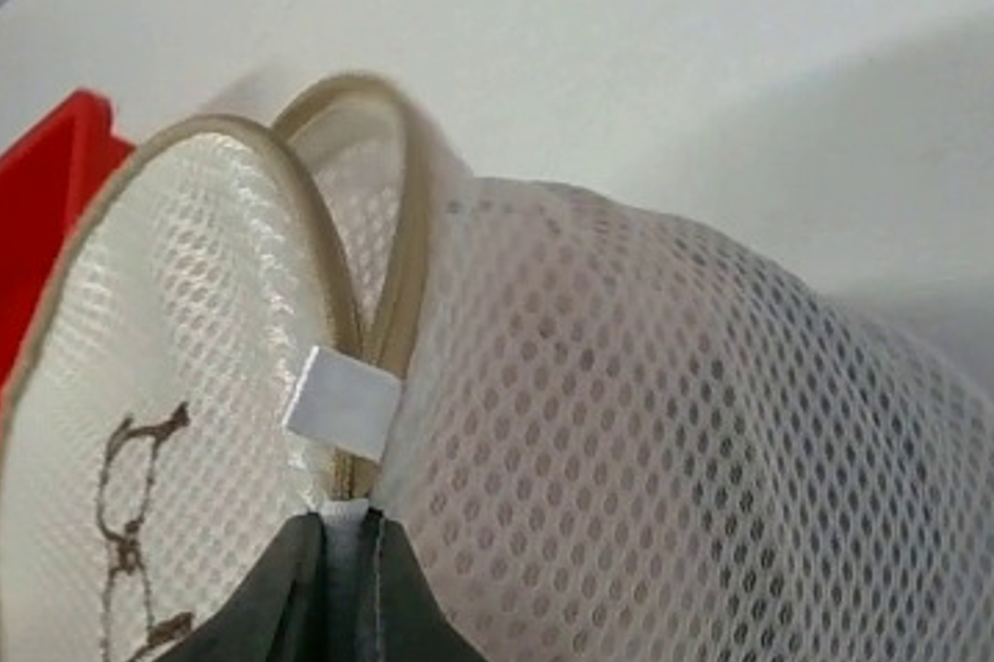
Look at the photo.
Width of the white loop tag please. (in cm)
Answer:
1.3
